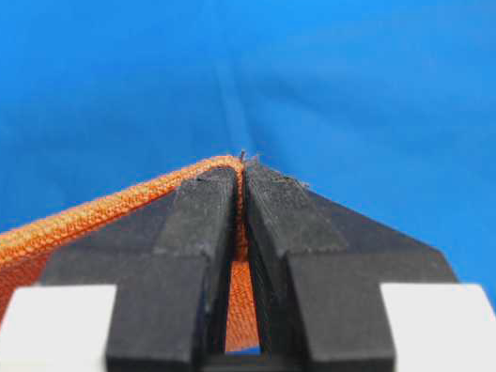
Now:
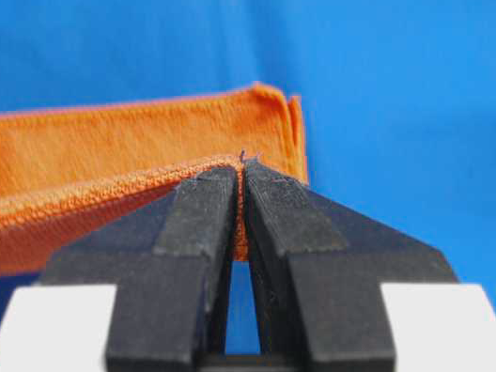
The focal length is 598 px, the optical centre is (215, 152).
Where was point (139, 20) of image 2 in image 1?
hidden
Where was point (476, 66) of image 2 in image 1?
[480, 232]
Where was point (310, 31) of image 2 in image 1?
hidden
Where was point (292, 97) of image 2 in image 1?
hidden
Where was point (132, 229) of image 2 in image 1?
on the gripper
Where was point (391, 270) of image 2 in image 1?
on the gripper
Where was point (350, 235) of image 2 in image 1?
on the gripper
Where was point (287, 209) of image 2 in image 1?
on the gripper
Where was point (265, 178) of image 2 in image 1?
on the gripper
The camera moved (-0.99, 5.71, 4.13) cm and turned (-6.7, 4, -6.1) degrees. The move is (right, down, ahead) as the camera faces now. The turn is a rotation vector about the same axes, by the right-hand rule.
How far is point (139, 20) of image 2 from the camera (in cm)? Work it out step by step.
In image 1: hidden, so can't triangulate
Estimated depth ≈ 28.4 cm
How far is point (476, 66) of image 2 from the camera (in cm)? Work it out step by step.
In image 1: (480, 232)
Lens distortion: small
Corrected for the turn = (480, 232) rotated by (6.7, -4, 6.1) degrees = (423, 185)
Disparity in y = 185 - 66 = 119 px
Pixels from centre = 185 - 152 = 33 px
Depth = (focal length * move down - pixels from centre * move ahead) / disparity = (598 * 5.71 - 33 * 4.13) / 119 = (3414.58 - 136.29) / 119 = 3278.29 / 119 = 27.5 cm
